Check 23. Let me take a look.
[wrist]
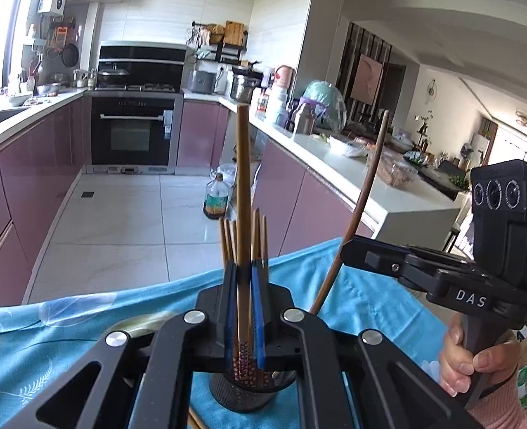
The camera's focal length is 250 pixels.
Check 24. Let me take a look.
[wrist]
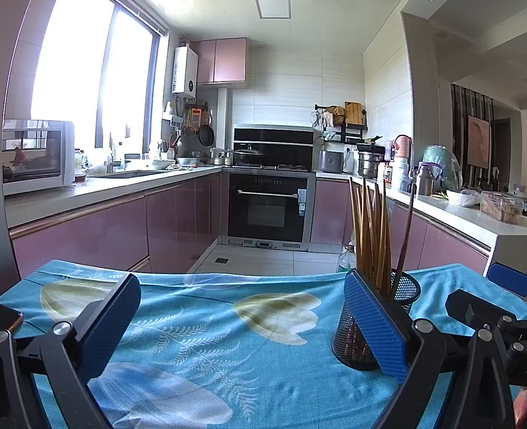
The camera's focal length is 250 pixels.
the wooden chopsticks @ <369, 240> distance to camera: 0.29m
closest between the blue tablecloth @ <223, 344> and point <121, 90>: The blue tablecloth @ <223, 344>
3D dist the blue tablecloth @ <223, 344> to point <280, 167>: 2.35m
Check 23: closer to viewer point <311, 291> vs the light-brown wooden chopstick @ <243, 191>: The light-brown wooden chopstick @ <243, 191>
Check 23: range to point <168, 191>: 2.05m
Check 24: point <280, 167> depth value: 2.53m
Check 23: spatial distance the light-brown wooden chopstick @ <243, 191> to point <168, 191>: 2.10m
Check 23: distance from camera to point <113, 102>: 1.70m
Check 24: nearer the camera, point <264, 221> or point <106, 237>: Point <106, 237>
